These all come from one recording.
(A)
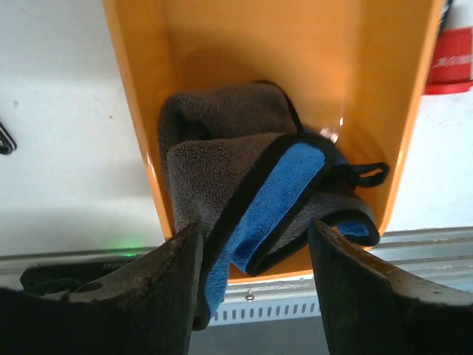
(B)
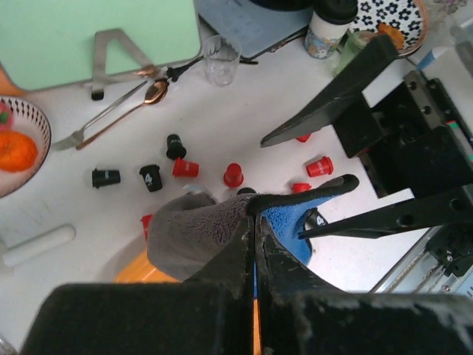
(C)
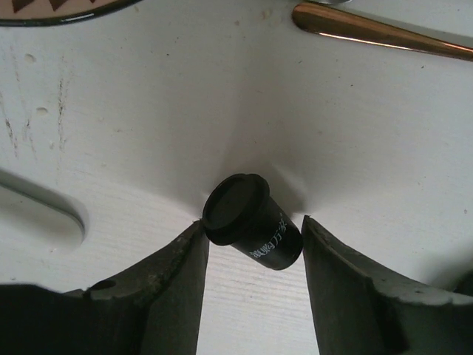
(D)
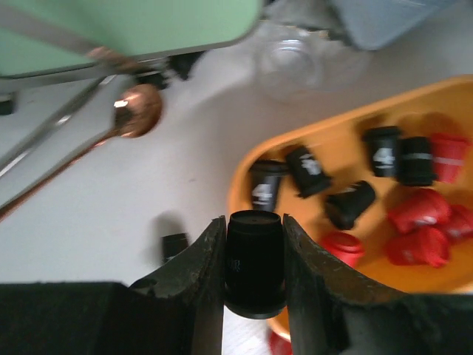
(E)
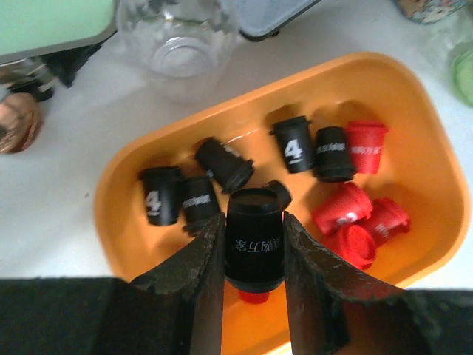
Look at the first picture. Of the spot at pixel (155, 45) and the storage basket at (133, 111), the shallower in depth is the storage basket at (133, 111).
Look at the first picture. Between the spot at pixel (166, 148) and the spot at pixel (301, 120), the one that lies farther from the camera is the spot at pixel (301, 120).
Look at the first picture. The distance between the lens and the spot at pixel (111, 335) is 6.2cm.
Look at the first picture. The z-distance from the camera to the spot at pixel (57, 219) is 26.2cm.
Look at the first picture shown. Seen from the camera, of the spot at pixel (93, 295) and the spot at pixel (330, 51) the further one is the spot at pixel (330, 51).
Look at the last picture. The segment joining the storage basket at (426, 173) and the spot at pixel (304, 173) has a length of 9.5cm.
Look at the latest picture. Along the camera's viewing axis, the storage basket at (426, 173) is 22.9cm out.
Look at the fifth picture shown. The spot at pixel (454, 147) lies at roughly 27.7cm from the camera.
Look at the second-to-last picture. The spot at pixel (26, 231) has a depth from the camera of 25.0cm.
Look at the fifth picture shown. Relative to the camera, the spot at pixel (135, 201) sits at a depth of 22.1cm.
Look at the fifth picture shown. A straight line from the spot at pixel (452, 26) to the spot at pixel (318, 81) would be 18.4cm long.
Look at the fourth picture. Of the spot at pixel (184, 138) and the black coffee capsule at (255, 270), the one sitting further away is the spot at pixel (184, 138).
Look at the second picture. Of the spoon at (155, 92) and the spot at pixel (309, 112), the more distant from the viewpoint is the spoon at (155, 92).
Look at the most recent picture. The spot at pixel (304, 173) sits 25.2cm from the camera.
